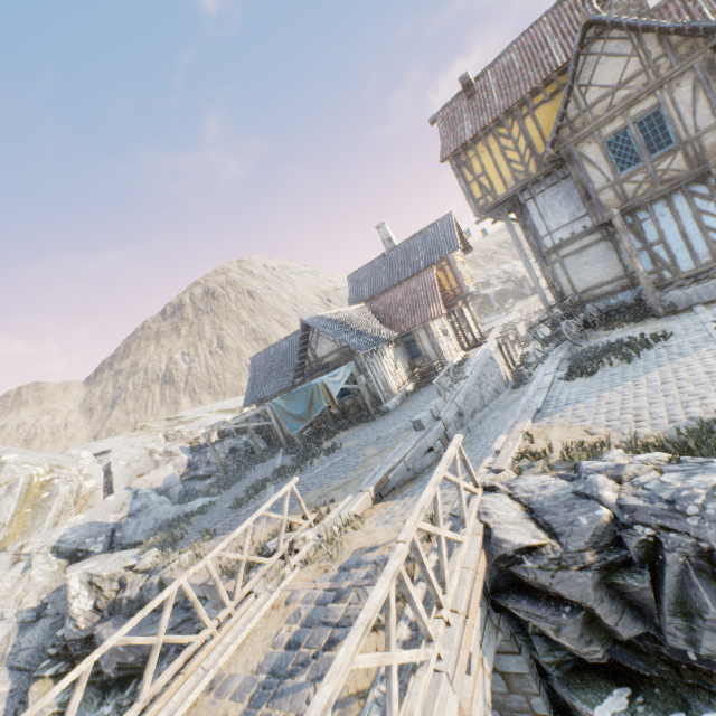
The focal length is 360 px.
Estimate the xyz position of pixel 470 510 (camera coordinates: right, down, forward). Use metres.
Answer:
(1.82, 2.47, 5.79)

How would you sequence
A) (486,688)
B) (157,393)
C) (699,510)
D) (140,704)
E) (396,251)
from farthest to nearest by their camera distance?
(157,393) → (396,251) → (140,704) → (486,688) → (699,510)

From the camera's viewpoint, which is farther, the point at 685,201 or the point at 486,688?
the point at 685,201

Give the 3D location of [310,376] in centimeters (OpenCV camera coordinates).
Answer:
(-273, 106, 2055)

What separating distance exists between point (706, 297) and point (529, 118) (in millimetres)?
9541

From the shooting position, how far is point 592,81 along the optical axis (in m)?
12.0

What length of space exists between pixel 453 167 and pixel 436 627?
59.8 feet

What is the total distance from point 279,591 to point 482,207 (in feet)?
55.6

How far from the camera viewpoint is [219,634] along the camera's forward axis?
6.06m

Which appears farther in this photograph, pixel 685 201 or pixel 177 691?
pixel 685 201

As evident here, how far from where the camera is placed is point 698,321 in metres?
10.5

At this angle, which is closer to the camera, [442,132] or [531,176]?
[531,176]

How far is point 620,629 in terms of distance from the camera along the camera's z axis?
15.3 feet

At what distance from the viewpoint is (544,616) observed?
16.2ft

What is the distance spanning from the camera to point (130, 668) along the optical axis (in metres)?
10.4

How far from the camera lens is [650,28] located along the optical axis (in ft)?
34.9

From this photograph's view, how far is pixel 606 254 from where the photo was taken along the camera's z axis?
15094 millimetres

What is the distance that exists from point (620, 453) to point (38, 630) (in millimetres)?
19038

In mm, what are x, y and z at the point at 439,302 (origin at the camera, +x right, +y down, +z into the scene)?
(4896, -3343, 21609)

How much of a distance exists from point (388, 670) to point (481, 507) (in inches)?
131

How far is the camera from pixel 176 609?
10305 mm

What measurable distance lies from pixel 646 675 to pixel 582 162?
14.5 meters

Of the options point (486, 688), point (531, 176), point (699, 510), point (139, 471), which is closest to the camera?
point (699, 510)
